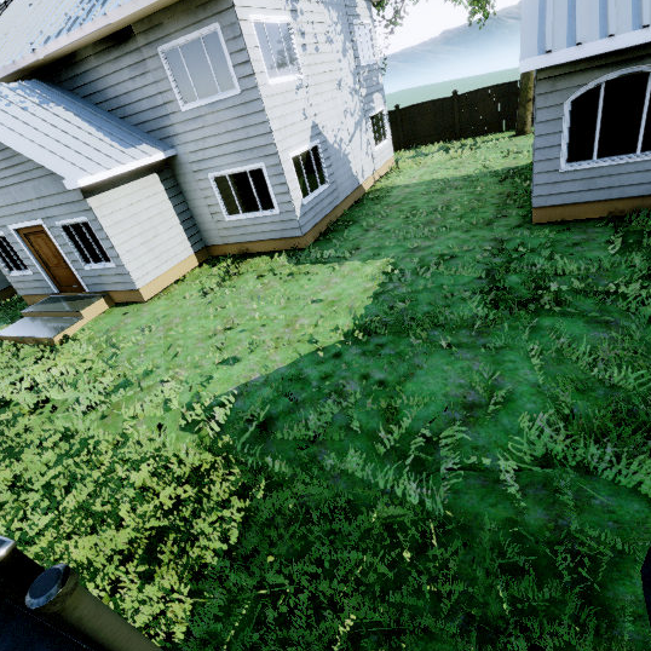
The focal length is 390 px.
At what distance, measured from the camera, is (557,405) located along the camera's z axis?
445cm

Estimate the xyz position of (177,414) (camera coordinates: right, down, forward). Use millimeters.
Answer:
(-2501, 1528, 6647)

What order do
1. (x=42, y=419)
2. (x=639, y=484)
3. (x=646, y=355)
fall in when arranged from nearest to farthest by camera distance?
1. (x=639, y=484)
2. (x=646, y=355)
3. (x=42, y=419)

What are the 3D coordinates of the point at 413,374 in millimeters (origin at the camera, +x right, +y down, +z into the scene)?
(1324, 744, 5701)

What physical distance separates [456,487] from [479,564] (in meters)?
0.96

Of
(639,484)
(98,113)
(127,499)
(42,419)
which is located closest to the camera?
(639,484)

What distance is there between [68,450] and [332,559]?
5.08 meters

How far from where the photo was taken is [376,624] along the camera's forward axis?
10.9ft

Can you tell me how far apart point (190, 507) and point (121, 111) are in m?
11.6

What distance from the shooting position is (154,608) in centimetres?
393

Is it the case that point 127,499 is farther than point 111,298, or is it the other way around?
point 111,298

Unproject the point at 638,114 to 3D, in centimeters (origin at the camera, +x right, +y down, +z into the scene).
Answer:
(600, -402, 733)

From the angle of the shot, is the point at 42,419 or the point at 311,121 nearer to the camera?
the point at 42,419

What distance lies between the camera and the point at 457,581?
343 centimetres

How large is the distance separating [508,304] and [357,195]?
985 cm

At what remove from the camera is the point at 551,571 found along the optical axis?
328 cm

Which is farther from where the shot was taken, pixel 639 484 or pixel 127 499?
pixel 127 499

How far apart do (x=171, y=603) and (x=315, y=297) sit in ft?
20.3

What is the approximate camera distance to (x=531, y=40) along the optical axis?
284 inches

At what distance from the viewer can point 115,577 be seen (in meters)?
4.51

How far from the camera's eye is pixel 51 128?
10364 millimetres

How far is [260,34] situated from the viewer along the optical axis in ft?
32.5

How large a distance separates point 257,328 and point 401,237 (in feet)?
15.9
